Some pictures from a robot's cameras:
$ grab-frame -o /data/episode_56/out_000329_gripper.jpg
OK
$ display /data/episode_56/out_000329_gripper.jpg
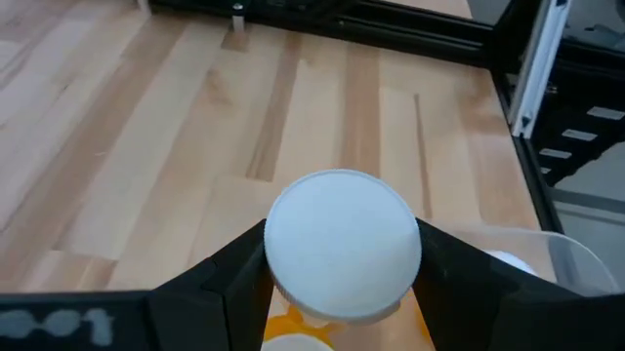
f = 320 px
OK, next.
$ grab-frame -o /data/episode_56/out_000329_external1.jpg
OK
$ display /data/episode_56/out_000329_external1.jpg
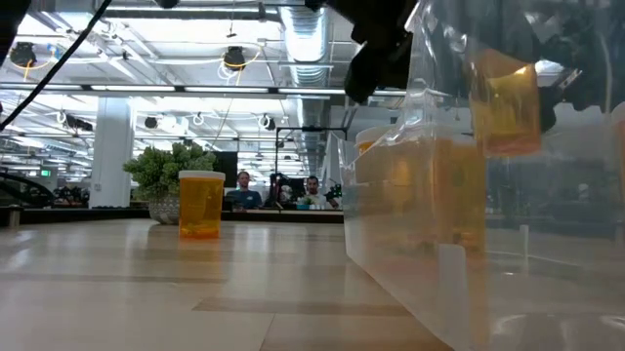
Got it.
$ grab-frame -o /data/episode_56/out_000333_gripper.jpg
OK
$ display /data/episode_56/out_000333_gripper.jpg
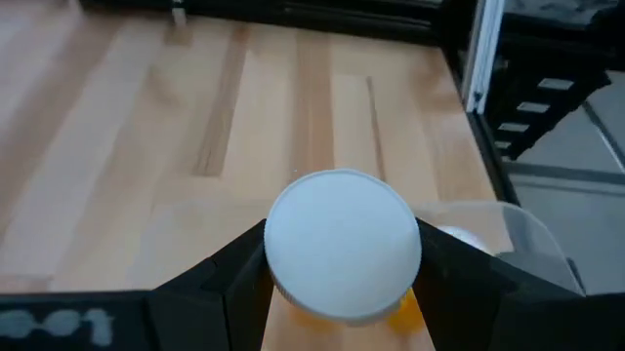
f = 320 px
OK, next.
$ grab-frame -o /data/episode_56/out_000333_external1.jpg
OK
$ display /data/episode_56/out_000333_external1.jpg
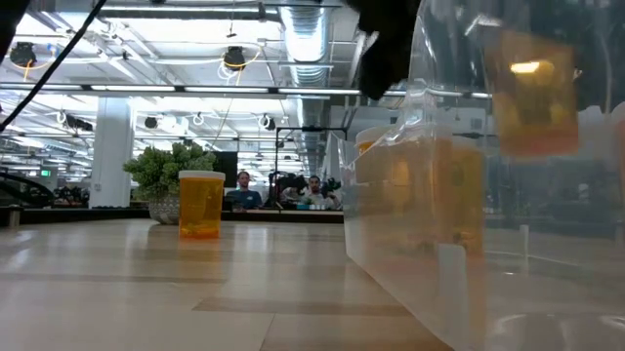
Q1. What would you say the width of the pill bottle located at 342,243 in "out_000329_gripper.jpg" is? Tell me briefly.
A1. Maybe 4.3 cm.

